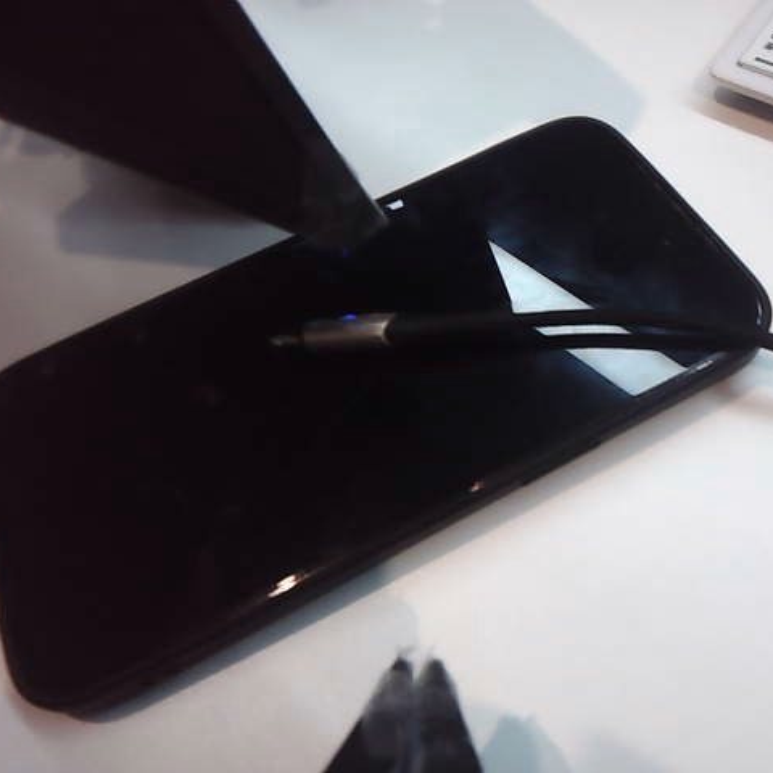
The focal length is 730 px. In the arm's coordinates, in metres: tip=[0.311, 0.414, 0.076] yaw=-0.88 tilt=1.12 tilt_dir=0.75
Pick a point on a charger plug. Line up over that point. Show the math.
Charger plug: pixel (345, 334)
Spot straight below the gripper: (457, 716)
Error right in the image ≈ -0.024 m
Error up in the image ≈ 0.069 m
Image right, in the arm's axes = (cos(yaw), sin(yaw)) = (cos(-0.88), sin(-0.88)) = (0.637, -0.771)
Image up, in the arm's axes = (-sin(yaw), cos(yaw)) = (0.771, 0.637)
Move = error right × image right + error up × image up = -0.024 × (0.637, -0.771) + 0.069 × (0.771, 0.637) = (0.038, 0.062) m
Goal = tip + move = (0.311, 0.414) + (0.038, 0.062) = (0.349, 0.476) m
Length of the move = √(0.038² + 0.062²) = 0.073 m
Lined up already (within 0.02 m)? 0.073 ≥ 0.02, so no
